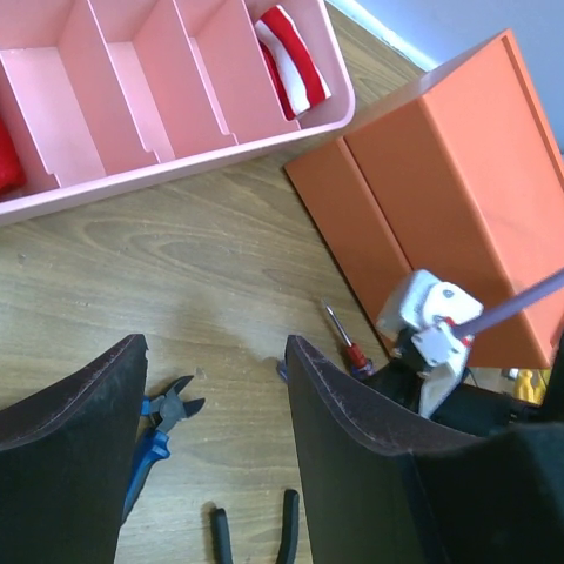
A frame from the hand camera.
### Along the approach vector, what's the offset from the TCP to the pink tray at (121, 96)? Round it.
about 18 centimeters

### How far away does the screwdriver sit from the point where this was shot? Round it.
about 43 centimeters

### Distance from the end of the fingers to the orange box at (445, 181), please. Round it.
about 25 centimeters

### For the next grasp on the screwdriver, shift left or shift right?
right

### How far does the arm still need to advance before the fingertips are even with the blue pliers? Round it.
about 6 centimeters

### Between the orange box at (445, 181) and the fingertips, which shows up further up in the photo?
the orange box at (445, 181)

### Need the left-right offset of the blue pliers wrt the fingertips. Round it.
4 centimeters to the left

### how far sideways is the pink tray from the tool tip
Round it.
6 centimeters to the left

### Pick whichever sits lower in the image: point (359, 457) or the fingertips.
point (359, 457)

